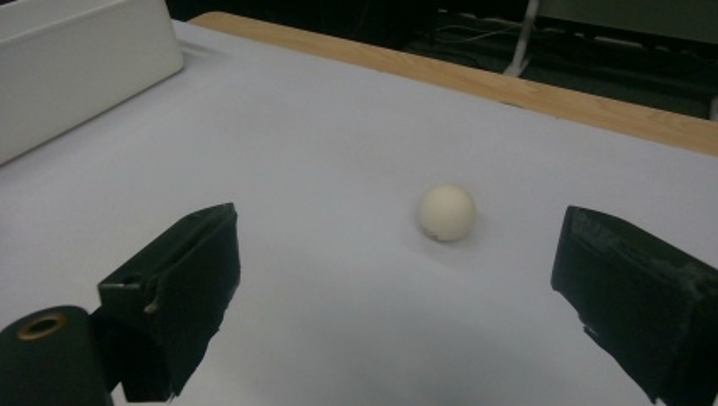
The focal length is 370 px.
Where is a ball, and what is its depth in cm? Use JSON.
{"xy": [447, 212], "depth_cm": 24.3}
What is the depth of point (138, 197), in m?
0.31
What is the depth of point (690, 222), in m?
0.27
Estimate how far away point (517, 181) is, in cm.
30.8
